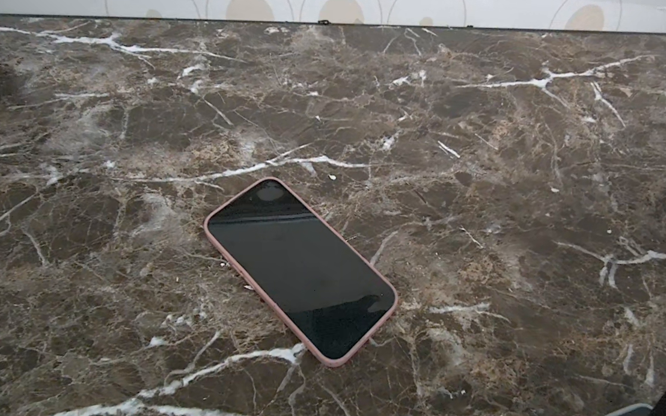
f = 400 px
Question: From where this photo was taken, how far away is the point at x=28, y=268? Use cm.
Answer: approximately 30.0cm

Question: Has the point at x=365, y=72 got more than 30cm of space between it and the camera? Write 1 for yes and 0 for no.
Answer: 1

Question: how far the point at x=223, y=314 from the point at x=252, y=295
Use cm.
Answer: approximately 2.4cm

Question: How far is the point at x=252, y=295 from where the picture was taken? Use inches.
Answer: approximately 11.6in

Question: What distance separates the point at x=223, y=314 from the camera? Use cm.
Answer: approximately 28.6cm

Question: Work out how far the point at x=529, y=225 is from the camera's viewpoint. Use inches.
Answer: approximately 13.6in

